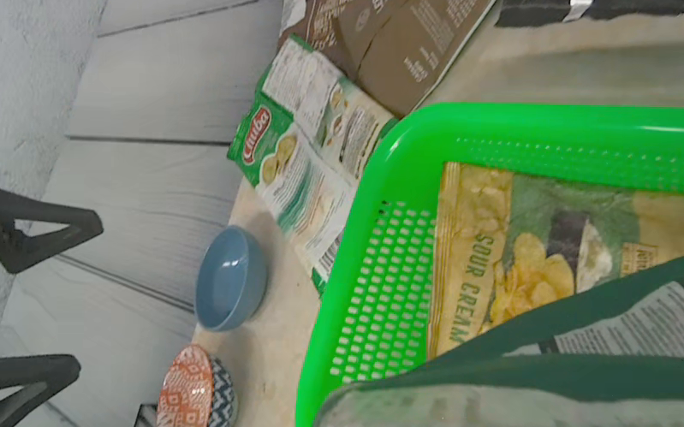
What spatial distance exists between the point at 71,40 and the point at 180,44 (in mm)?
134

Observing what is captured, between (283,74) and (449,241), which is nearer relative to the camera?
(449,241)

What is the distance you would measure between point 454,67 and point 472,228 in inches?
7.02

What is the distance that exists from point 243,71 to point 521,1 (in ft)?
1.53

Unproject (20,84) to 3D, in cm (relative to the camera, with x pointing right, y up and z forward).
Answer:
(-37.3, 14.2, 66.0)

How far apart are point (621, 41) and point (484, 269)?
183 millimetres

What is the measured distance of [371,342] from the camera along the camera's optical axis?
44.7cm

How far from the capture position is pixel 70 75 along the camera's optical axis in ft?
2.26

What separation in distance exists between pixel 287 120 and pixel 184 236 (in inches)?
8.91

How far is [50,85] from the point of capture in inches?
26.73

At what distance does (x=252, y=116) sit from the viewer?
0.74 metres

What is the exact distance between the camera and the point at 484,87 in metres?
0.49

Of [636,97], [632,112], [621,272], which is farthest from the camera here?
[636,97]

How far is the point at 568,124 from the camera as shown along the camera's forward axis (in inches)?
12.48

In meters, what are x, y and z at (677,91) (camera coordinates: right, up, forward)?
(0.219, 0.075, 0.367)

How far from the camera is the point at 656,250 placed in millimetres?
333

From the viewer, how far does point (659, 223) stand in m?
0.33

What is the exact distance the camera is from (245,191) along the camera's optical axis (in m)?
0.76

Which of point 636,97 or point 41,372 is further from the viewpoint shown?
point 636,97

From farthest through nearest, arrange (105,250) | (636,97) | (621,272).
(105,250), (636,97), (621,272)

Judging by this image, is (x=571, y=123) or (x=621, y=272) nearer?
(x=571, y=123)

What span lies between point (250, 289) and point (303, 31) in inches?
11.90

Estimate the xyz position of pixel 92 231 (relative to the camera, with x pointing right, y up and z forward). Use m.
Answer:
(-0.163, -0.009, 0.381)
